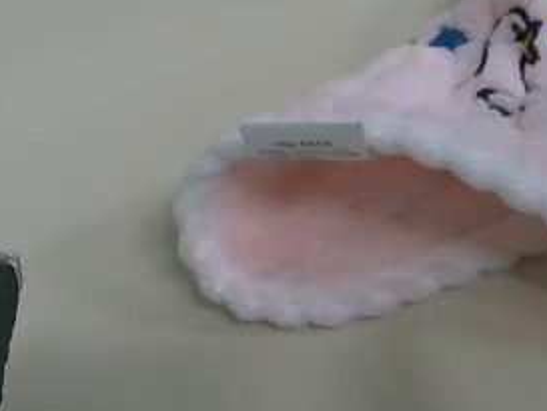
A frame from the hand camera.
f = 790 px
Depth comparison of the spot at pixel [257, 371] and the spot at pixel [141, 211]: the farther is the spot at pixel [141, 211].
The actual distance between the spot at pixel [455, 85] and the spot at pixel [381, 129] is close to 2.4 inches.
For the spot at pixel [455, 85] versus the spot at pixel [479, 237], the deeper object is the spot at pixel [455, 85].
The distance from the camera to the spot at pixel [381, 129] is 5.9 inches.
